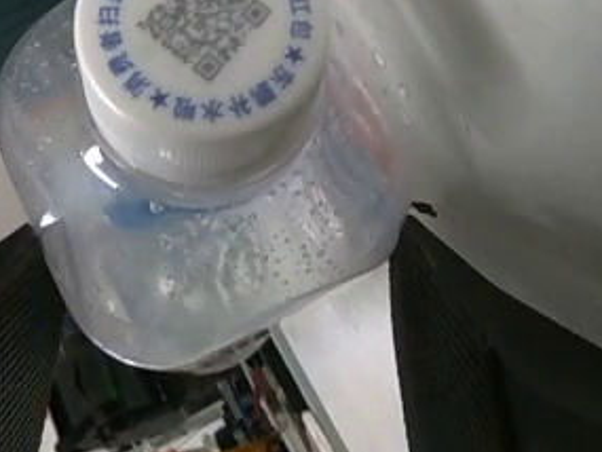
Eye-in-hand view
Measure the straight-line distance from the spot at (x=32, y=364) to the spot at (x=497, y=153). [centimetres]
7.1 centimetres.

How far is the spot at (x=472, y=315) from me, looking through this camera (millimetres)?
97 millimetres.

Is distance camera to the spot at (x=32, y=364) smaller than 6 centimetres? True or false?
False.

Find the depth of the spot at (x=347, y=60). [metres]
0.129 metres.

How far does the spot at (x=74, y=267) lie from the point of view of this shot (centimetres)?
12.2 centimetres.

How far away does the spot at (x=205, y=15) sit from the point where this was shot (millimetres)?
95 millimetres.

